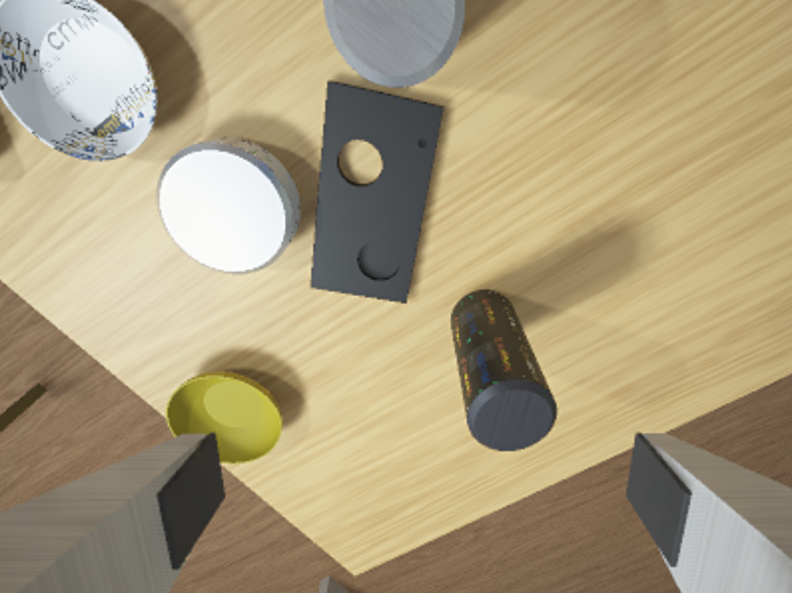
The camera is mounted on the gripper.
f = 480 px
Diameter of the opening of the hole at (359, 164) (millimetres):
30
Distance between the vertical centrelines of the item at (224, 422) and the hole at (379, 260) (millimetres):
189
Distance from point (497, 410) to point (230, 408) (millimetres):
263
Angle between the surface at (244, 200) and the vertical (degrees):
90
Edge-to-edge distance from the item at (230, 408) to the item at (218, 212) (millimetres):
90
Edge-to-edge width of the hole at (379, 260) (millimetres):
32
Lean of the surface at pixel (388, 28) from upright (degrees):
90
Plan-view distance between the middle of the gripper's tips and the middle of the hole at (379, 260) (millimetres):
50
